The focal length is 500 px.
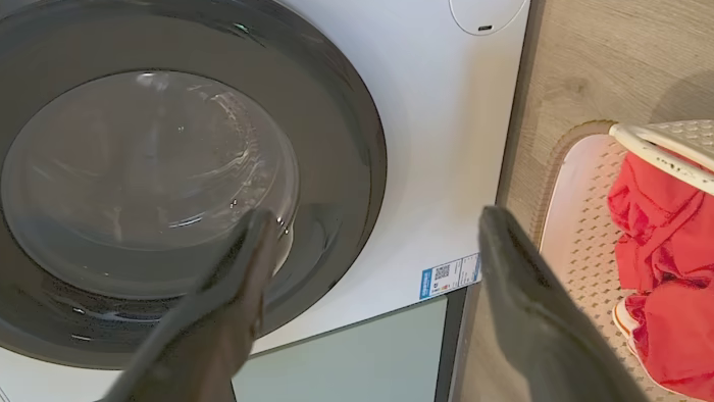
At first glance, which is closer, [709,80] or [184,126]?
[709,80]

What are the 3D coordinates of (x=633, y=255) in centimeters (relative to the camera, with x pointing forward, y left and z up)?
(46.2, -25.5, -5.0)

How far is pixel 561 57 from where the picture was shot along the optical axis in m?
0.59

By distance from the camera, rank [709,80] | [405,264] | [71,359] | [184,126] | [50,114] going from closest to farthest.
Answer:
1. [709,80]
2. [50,114]
3. [184,126]
4. [71,359]
5. [405,264]

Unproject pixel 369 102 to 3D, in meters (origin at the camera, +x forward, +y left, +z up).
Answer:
(0.535, -0.013, 0.106)

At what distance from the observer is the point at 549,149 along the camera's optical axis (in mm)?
657

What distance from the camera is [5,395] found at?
646 mm

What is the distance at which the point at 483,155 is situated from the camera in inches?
27.27

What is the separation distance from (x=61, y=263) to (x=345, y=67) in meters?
0.39

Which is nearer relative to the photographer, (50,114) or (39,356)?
(50,114)

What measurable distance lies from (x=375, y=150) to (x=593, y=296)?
0.28 meters

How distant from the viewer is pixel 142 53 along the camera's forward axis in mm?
449

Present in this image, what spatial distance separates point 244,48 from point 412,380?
720 millimetres

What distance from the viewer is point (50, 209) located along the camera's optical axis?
54.3cm

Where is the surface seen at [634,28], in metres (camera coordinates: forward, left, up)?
(0.483, -0.283, 0.175)

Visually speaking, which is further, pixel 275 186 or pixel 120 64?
pixel 275 186

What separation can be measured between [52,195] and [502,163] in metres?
0.58

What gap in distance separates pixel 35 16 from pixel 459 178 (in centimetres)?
52.0

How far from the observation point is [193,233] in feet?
2.06

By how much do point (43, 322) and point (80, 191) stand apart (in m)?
0.16

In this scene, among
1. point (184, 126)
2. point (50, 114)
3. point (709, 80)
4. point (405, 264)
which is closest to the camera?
point (709, 80)

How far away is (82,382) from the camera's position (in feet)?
2.20

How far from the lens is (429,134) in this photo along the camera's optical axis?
0.64 meters
